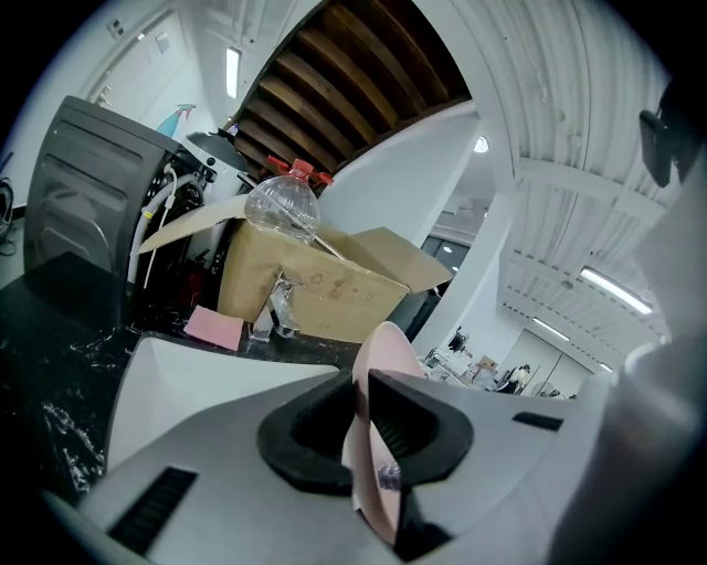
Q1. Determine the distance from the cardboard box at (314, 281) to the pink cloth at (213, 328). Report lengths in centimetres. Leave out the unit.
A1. 24.3

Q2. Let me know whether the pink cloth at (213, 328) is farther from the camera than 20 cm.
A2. Yes

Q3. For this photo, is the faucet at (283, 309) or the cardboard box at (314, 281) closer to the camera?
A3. faucet

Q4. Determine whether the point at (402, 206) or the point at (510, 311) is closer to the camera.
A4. point at (402, 206)

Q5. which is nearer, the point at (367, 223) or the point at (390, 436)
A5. point at (390, 436)

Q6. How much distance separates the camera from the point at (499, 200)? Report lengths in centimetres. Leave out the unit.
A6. 133.5

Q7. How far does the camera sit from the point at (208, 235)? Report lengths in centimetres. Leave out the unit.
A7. 84.2

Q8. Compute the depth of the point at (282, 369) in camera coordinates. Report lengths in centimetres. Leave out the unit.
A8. 32.2

